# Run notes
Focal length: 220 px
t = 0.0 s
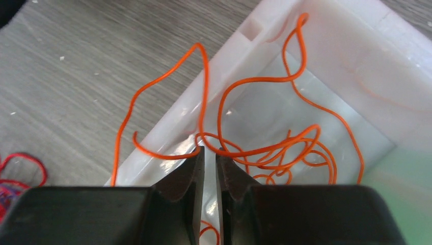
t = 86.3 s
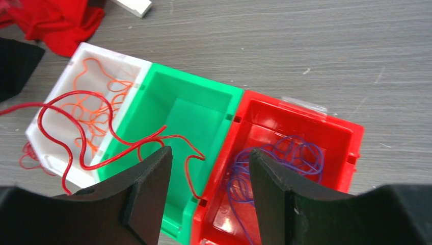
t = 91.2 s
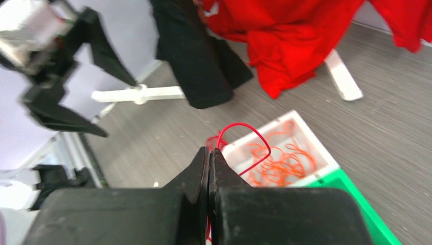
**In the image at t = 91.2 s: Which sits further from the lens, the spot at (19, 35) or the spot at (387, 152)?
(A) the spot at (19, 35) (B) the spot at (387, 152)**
B

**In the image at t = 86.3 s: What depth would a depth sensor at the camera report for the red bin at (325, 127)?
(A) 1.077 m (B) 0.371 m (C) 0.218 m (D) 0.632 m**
C

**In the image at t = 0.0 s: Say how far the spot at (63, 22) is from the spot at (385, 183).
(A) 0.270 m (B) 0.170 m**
A

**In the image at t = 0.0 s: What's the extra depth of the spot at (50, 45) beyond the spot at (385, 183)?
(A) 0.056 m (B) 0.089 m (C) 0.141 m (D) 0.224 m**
A

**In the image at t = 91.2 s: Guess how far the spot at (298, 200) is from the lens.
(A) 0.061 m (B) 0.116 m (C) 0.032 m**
C

